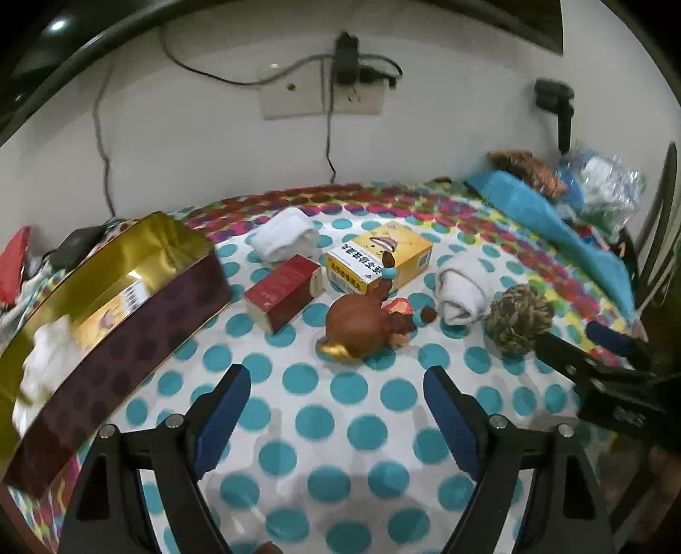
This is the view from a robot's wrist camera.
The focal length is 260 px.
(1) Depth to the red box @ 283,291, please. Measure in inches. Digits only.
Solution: 7
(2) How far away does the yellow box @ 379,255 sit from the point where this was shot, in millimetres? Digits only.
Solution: 213
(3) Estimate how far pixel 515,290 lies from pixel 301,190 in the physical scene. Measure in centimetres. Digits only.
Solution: 32
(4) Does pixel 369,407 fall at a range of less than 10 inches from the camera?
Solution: yep
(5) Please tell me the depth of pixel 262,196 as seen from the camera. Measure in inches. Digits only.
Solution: 14
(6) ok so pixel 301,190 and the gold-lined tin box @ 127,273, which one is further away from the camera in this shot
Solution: pixel 301,190
